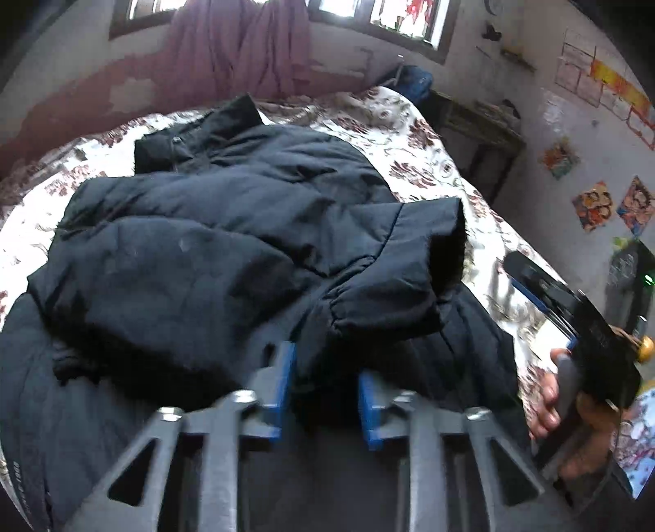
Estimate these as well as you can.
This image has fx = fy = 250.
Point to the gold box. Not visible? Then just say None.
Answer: None
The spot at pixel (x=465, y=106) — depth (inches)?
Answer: Approximately 36.3 in.
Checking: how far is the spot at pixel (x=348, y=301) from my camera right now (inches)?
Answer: Its depth is about 3.5 in.
